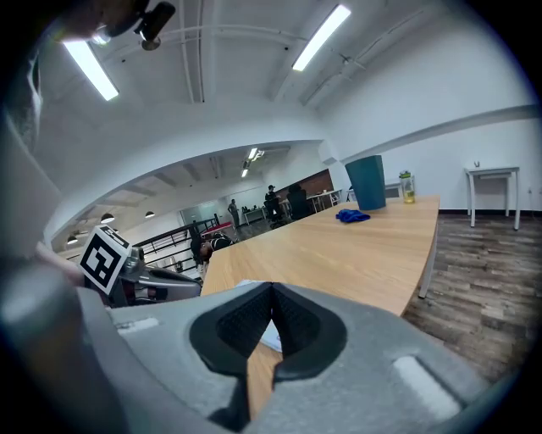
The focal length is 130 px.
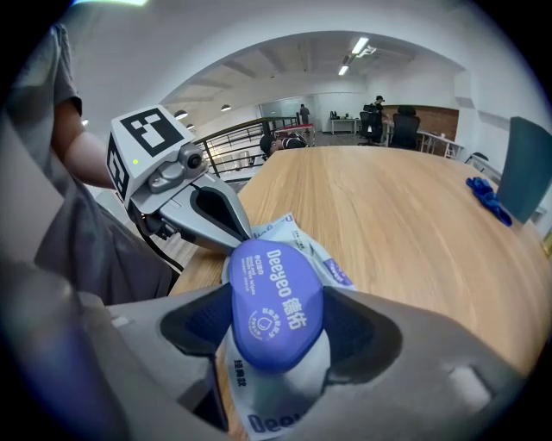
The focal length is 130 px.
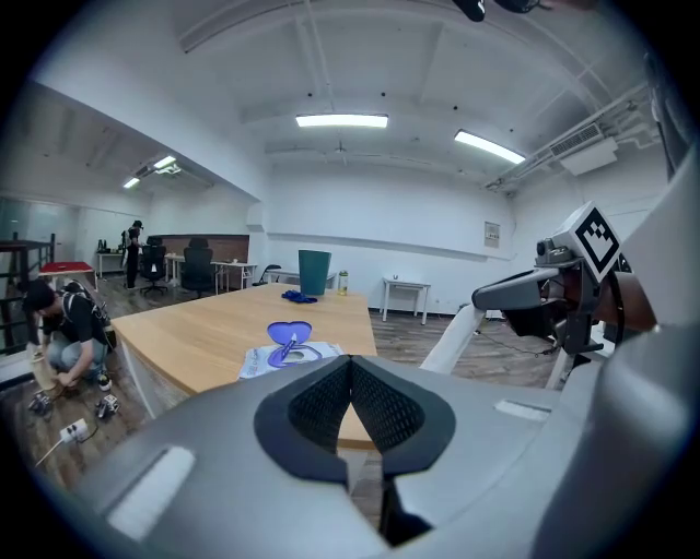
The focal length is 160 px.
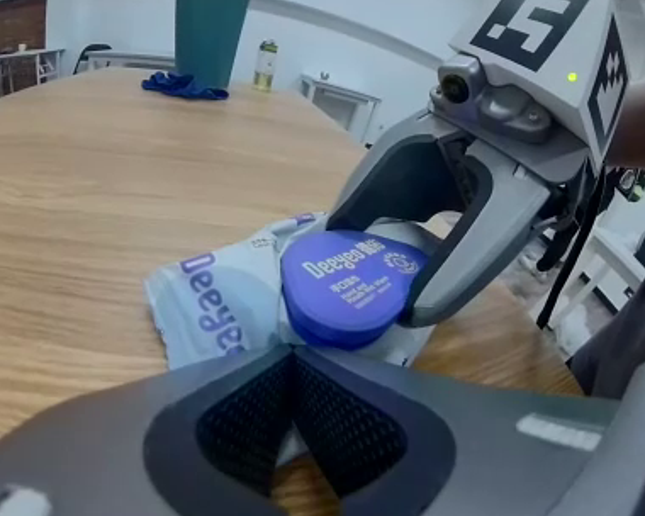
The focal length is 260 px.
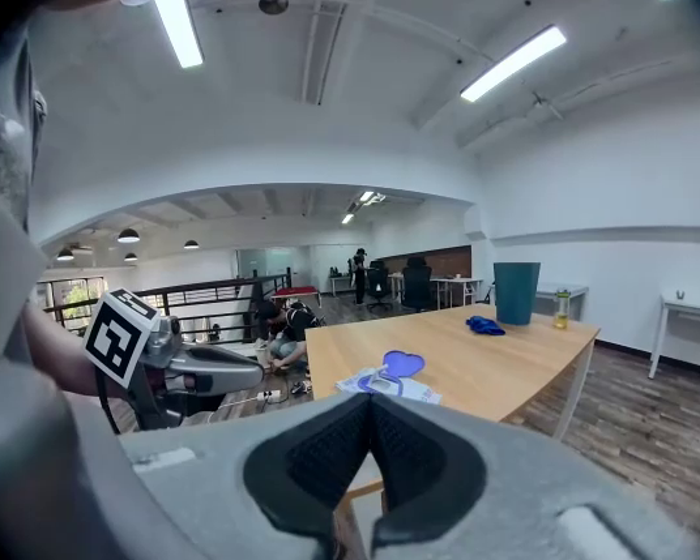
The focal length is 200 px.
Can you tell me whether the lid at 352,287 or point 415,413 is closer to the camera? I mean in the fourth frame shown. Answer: Point 415,413 is closer to the camera.
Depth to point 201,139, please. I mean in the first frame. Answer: Its depth is about 1.87 m.
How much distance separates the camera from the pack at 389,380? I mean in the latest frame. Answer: Roughly 0.38 m from the viewpoint.
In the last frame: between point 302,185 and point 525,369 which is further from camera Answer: My answer is point 302,185.
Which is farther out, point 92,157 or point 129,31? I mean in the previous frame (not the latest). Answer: Point 129,31 is more distant.
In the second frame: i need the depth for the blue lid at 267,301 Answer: Somewhere near 0.09 m.
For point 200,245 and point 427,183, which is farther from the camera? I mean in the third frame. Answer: point 427,183
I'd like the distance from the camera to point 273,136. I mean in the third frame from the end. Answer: 2.47 m, roughly.
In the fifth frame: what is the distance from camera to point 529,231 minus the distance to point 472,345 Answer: 1.60 m behind.
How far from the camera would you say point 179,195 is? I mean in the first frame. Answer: Estimated at 4.60 m.
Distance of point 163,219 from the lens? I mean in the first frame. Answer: Approximately 4.36 m.
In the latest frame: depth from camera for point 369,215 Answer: It's roughly 5.73 m from the lens.
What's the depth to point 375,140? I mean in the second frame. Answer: Approximately 2.62 m.
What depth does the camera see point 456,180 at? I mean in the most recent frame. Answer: Estimated at 2.81 m.
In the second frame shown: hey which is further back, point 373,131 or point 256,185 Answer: The more distant is point 373,131.
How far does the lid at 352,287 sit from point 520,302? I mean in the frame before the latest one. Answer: Just about 0.20 m.
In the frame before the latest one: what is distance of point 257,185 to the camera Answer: 0.24 m, roughly.
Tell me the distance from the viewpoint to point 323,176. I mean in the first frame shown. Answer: Its depth is about 3.64 m.
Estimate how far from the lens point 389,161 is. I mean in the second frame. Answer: About 0.31 m.
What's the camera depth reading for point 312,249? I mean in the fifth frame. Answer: About 5.45 m.
